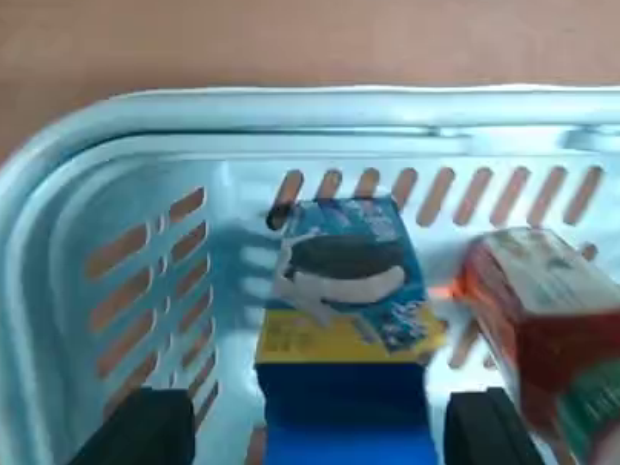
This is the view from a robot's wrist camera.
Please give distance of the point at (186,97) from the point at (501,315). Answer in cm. ~17.5 cm
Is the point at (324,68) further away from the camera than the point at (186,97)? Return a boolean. true
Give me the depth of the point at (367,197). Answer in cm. ~34.0 cm
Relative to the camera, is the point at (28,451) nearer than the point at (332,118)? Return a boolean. false
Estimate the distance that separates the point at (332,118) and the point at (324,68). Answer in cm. ~18.1 cm
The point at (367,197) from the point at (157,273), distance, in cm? ~12.9 cm
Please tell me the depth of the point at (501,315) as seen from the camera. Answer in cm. ~26.5 cm
